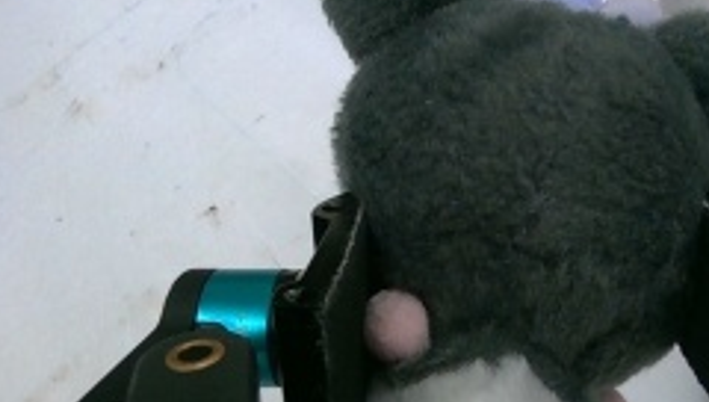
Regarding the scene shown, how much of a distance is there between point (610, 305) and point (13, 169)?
382 millimetres

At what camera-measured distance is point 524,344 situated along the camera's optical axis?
8.2cm

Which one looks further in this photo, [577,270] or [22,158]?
[22,158]

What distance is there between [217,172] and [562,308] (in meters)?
0.285

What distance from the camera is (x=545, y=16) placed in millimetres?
91

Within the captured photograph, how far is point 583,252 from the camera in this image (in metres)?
0.081

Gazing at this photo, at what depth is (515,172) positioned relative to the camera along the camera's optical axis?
82 mm

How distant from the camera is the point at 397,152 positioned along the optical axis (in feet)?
0.295

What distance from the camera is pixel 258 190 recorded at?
13.16 inches

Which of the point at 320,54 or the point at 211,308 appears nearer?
the point at 211,308

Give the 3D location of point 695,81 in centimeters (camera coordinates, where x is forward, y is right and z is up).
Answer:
(9.1, 5.2, 1.8)

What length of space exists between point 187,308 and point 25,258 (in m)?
0.312

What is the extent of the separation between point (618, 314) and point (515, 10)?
46mm

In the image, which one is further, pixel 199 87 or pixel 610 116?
pixel 199 87

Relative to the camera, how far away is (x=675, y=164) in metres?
0.084

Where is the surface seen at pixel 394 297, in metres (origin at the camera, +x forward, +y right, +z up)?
(0.089, 0.006, -0.013)

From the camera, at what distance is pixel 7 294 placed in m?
0.351
